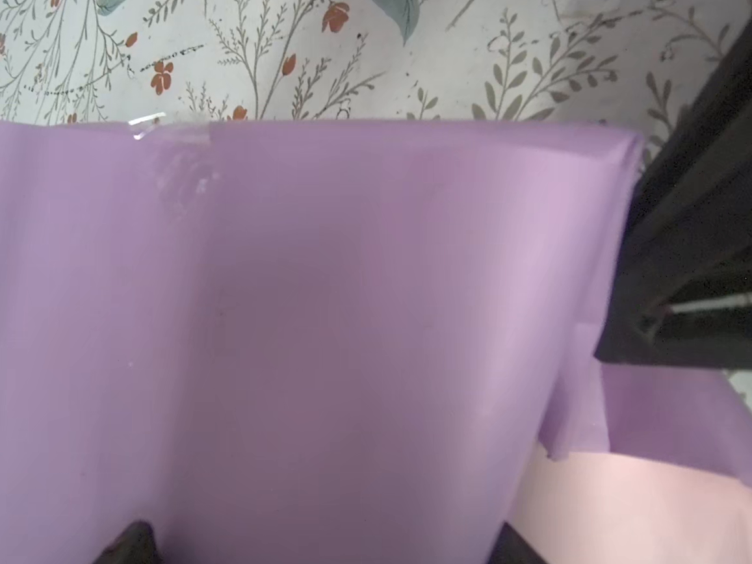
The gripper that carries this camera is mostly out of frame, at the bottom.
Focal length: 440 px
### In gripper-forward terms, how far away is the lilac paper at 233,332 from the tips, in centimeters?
1.2

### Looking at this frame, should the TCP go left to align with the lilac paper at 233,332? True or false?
True.

